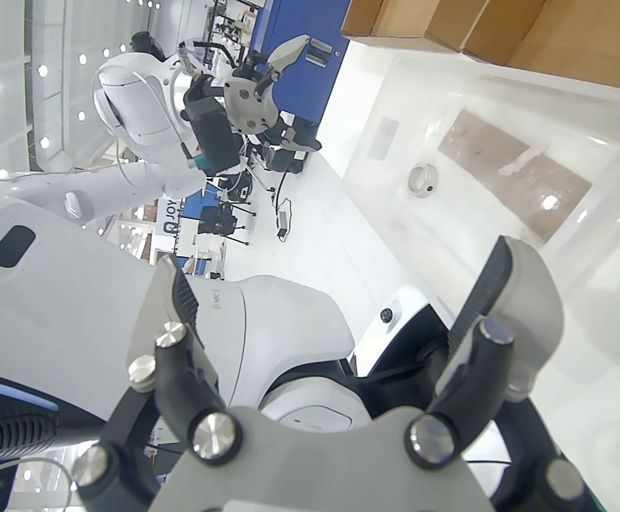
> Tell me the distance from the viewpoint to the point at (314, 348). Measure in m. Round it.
0.45 meters.
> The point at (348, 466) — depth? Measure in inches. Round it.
2 inches.
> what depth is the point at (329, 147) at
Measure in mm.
686 millimeters.
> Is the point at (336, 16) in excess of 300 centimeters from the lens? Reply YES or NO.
NO.
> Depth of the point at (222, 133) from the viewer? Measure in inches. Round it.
11 inches.
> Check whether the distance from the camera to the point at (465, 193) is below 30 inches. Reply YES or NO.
YES.
